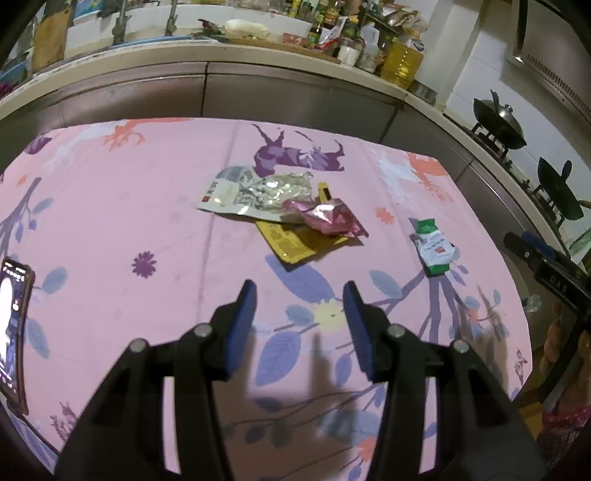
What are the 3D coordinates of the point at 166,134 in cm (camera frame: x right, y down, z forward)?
(-21.3, -16.1, 29.5)

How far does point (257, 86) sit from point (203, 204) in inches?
17.17

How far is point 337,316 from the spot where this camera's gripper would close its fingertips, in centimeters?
8.1

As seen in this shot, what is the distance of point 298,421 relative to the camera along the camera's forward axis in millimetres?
130

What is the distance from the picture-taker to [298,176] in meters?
0.24

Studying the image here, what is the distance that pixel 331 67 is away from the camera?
524 mm

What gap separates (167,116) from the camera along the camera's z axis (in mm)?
420

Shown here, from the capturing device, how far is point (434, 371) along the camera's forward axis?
0.06 meters

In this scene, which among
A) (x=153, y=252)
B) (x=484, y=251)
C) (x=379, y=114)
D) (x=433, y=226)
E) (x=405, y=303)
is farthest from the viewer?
(x=379, y=114)

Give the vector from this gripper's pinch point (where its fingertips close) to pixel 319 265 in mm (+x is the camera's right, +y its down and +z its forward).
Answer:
(20, -4, 90)

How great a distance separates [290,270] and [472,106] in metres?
1.39

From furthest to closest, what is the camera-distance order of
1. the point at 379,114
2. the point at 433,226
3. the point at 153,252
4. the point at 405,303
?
the point at 379,114 → the point at 433,226 → the point at 405,303 → the point at 153,252

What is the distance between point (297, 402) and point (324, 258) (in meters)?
0.14

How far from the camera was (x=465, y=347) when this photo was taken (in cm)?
6.2

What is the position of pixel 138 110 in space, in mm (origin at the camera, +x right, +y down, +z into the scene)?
(-367, -283, 367)

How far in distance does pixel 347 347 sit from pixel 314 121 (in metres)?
0.67

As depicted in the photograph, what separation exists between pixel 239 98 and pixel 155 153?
332 millimetres

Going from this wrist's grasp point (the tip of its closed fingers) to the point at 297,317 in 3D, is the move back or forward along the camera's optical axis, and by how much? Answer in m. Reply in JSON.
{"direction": "forward", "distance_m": 0.052}

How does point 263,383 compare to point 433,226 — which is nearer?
point 263,383

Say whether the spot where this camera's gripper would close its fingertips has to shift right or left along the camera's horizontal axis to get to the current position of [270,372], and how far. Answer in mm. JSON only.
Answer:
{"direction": "left", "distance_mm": 22}

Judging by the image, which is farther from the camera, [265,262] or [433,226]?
[433,226]

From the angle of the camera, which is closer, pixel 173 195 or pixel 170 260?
pixel 170 260

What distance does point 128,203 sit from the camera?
197mm

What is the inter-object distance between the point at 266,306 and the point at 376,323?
0.374ft

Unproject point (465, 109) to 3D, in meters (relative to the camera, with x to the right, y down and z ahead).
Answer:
(0.946, -0.709, 0.889)

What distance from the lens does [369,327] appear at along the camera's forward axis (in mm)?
84

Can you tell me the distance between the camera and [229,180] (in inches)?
9.37
